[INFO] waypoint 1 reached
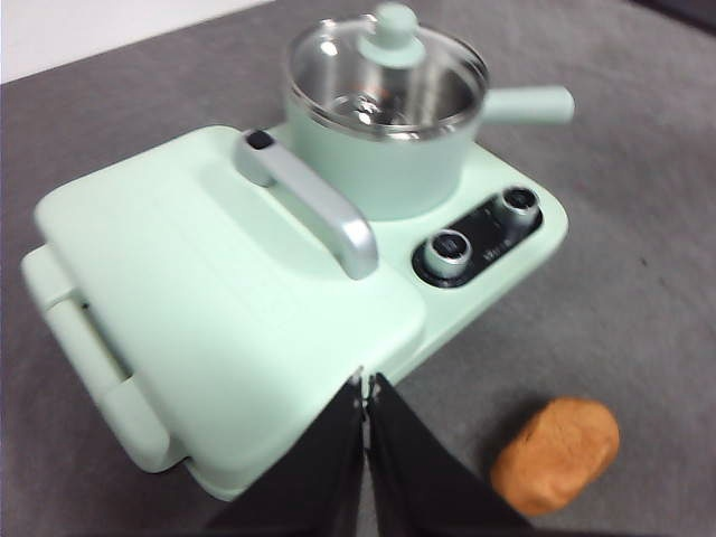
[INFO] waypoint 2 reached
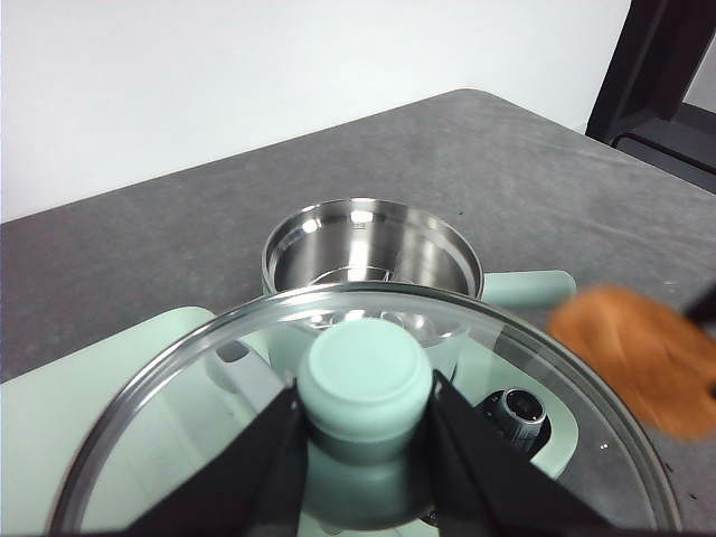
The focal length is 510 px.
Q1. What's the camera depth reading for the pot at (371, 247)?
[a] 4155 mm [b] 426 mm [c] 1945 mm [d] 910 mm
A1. b

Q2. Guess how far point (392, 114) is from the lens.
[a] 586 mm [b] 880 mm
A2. b

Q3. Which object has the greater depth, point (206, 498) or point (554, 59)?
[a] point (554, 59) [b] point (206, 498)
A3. a

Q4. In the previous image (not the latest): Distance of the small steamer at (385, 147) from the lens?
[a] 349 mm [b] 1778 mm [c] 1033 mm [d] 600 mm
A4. a

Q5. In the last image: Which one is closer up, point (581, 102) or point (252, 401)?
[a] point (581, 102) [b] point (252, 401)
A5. b

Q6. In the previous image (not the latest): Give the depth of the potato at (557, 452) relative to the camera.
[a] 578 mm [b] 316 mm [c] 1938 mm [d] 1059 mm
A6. b

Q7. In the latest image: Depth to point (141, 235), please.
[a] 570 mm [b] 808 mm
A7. a

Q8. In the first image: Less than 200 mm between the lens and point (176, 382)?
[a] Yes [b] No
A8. b

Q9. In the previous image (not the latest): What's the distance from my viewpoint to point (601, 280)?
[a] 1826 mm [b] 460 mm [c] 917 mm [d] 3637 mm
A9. b

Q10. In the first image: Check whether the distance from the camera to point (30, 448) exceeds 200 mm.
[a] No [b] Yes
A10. b

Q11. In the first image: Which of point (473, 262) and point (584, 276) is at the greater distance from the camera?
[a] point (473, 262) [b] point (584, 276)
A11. b

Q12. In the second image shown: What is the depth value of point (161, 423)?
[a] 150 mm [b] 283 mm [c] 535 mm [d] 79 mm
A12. a

